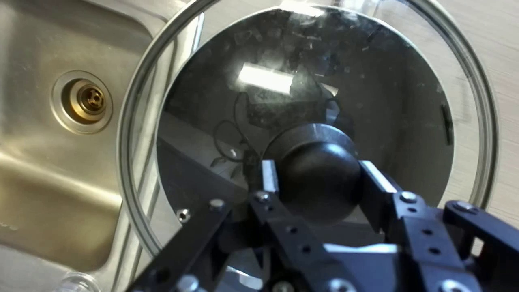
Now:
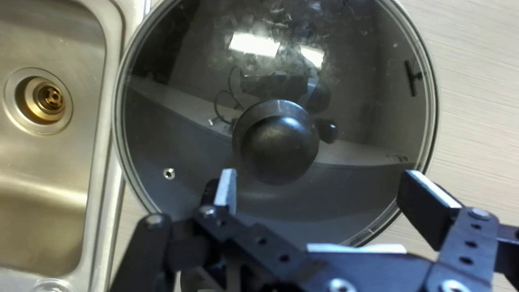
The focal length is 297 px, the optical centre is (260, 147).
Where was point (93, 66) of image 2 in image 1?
hidden
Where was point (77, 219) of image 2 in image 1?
[106, 216]
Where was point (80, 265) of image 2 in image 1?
[107, 263]
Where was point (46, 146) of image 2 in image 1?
[83, 144]
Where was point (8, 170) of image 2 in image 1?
[47, 163]
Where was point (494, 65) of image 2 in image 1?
out of view
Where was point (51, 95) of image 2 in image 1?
[93, 97]
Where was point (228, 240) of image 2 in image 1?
on the gripper
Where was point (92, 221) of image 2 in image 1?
[124, 222]
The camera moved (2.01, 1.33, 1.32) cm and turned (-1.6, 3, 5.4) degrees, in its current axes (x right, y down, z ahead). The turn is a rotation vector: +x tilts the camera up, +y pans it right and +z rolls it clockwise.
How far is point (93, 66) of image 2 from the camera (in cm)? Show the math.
In image 1: hidden, so can't triangulate
Depth ≈ 48.6 cm
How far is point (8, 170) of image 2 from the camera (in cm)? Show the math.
In image 1: (47, 163)
Lens distortion: small
Without the rotation = (47, 163) rotated by (1.6, -3, -5.4) degrees = (25, 177)
Parallax in x = 25 - 8 = 17 px
Pixels from centre = 25 - 260 = -235 px
Depth = (focal length * move right - pixels from centre * move ahead) / parallax = (297 * 2.01 - (-235) * 1.32) / 17 = (596.97 - (-310.2)) / 17 = 907.17 / 17 = 53.4 cm
